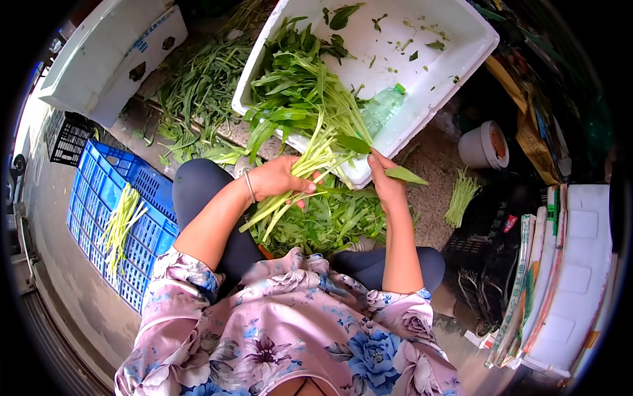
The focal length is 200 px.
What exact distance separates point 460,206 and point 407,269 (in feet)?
2.028

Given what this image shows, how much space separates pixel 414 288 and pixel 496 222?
58.3 centimetres

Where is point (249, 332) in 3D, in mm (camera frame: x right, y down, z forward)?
(-85, 155, 206)

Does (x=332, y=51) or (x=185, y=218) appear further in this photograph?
(x=332, y=51)

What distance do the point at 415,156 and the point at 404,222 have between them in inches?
20.66

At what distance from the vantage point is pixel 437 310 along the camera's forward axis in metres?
0.926

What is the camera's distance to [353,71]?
0.513m

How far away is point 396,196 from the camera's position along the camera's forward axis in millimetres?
342

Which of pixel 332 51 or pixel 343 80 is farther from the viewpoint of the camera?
pixel 343 80

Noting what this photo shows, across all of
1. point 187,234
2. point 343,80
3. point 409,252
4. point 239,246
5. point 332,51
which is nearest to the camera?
point 187,234

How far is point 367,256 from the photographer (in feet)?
1.945

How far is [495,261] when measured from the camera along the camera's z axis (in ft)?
1.512

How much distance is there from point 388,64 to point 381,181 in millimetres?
410

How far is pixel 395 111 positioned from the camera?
543mm

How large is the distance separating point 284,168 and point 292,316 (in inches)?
8.75

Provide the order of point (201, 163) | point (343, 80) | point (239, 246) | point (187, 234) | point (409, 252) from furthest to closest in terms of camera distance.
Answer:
point (343, 80) → point (239, 246) → point (409, 252) → point (201, 163) → point (187, 234)

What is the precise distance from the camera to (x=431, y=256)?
1.444 ft

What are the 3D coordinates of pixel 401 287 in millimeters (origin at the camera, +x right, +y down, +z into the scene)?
(155, 148, 332)

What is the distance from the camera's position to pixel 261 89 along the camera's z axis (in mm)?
470

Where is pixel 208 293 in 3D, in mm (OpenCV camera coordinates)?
(-178, 142, 275)

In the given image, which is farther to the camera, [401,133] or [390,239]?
[401,133]

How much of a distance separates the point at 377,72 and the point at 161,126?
902 mm

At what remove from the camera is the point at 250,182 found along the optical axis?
0.296 m
